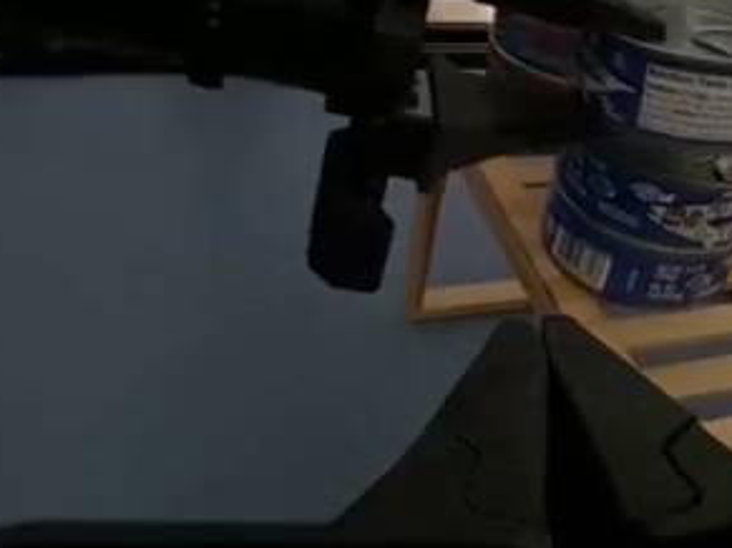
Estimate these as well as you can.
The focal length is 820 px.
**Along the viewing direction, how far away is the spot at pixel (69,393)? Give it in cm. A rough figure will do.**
49 centimeters.

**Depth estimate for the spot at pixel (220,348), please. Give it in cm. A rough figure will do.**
52 centimeters.

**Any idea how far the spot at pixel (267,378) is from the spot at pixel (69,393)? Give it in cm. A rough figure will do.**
11 centimeters.

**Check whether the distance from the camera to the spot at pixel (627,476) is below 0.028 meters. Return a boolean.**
False

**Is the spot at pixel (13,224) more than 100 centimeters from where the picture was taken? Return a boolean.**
False

